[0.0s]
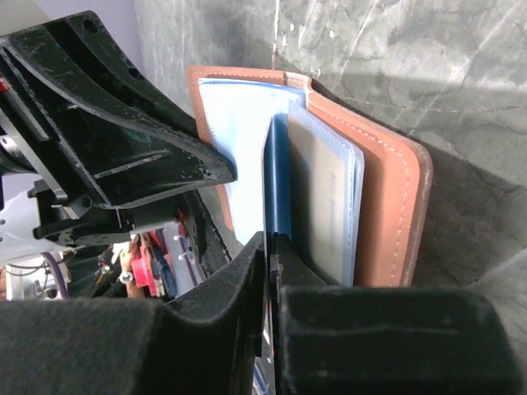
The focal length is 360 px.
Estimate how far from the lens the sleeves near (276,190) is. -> 14.5cm.
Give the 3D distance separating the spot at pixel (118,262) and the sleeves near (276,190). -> 164.3cm.
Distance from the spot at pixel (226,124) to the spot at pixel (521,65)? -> 13.3cm.
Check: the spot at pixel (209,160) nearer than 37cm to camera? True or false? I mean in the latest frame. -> True.
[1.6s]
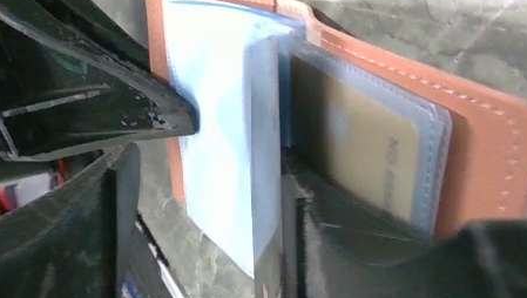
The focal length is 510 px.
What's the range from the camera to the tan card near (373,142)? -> 12.5cm.
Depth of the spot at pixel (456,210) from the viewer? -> 11.2cm.
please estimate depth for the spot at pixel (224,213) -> 19.9cm.
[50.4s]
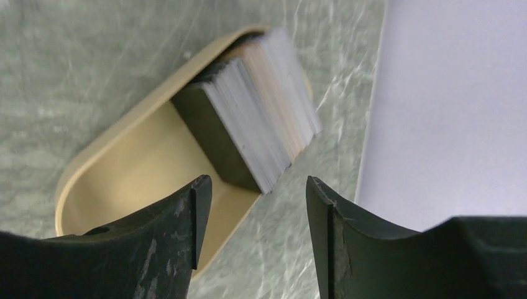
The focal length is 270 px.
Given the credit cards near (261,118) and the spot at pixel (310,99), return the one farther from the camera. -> The spot at pixel (310,99).
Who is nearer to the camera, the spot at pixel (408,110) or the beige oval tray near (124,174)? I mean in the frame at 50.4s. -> The beige oval tray near (124,174).
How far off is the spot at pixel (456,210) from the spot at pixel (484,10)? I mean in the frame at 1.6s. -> 4.2cm.
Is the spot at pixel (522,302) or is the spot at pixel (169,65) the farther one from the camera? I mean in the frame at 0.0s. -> The spot at pixel (169,65).
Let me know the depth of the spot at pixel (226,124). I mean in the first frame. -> 17.9cm.
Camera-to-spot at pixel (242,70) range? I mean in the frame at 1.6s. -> 16.7cm.
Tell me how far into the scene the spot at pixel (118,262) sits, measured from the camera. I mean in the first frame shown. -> 162.6cm.
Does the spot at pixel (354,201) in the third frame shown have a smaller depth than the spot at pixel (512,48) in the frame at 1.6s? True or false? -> False.
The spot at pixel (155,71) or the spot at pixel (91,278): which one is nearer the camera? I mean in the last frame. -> The spot at pixel (91,278).
